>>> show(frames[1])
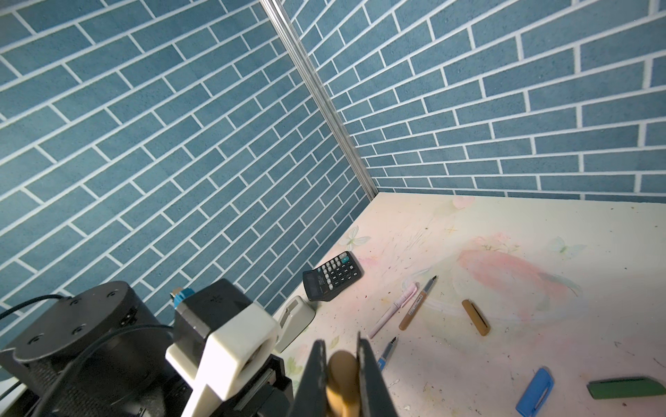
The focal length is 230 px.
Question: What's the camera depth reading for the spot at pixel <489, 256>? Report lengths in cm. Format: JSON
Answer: {"answer_cm": 45}

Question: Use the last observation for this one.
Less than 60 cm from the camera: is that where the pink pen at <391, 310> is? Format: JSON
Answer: {"answer": true}

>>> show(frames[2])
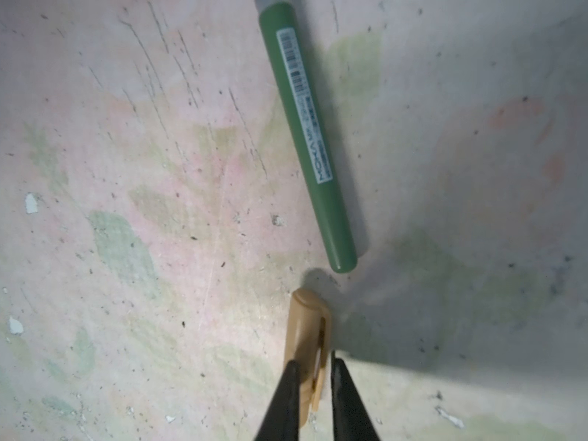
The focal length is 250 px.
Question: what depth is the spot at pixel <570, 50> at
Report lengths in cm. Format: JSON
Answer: {"answer_cm": 6}

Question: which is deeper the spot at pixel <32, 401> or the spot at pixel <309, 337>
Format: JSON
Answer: {"answer": "spot at pixel <32, 401>"}

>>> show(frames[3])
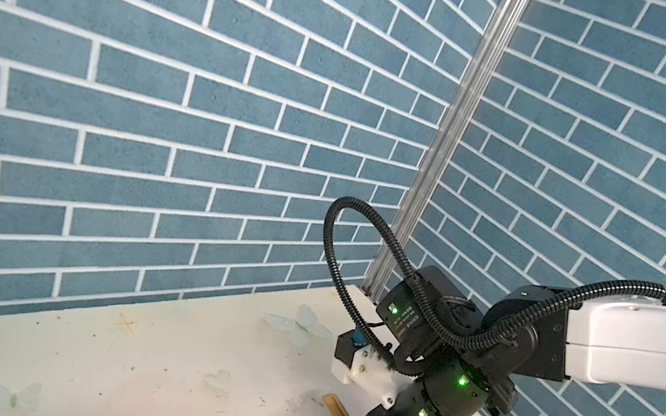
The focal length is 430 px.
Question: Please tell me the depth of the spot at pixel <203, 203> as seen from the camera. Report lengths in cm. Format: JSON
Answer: {"answer_cm": 59}

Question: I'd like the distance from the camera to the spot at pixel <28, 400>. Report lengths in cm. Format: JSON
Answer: {"answer_cm": 42}

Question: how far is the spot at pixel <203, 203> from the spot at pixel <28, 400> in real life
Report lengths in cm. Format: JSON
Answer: {"answer_cm": 27}

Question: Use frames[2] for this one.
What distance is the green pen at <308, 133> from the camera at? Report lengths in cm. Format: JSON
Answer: {"answer_cm": 8}

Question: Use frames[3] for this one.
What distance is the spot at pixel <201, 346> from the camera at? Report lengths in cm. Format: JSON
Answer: {"answer_cm": 57}

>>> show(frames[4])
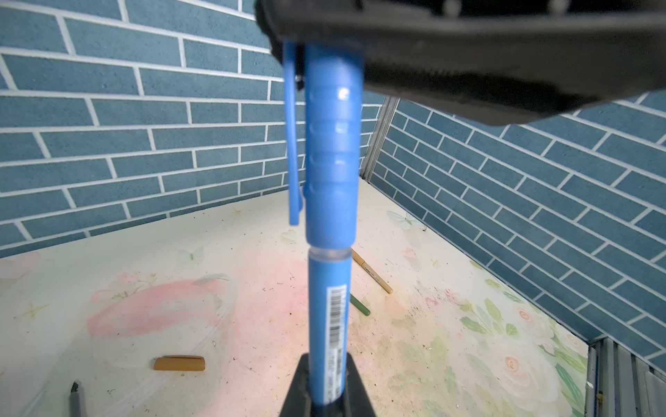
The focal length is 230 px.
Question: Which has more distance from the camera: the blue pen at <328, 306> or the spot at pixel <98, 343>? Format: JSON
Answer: {"answer": "spot at pixel <98, 343>"}

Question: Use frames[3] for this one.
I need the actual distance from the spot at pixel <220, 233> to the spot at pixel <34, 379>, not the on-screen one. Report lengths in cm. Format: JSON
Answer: {"answer_cm": 27}

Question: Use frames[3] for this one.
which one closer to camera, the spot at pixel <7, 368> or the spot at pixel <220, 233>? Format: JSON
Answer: {"answer": "spot at pixel <7, 368>"}

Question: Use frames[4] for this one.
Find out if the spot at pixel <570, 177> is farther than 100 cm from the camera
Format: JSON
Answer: {"answer": false}

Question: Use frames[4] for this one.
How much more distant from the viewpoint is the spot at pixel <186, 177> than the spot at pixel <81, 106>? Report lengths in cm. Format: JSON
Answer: {"answer_cm": 15}

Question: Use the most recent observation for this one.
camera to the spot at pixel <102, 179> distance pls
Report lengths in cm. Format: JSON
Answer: {"answer_cm": 38}

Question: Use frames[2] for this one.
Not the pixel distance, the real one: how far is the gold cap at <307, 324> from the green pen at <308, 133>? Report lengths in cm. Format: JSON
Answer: {"answer_cm": 7}

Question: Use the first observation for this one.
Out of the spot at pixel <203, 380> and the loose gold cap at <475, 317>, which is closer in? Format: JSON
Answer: {"answer": "spot at pixel <203, 380>"}

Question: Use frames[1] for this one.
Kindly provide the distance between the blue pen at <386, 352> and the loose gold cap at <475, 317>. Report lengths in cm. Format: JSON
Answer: {"answer_cm": 16}

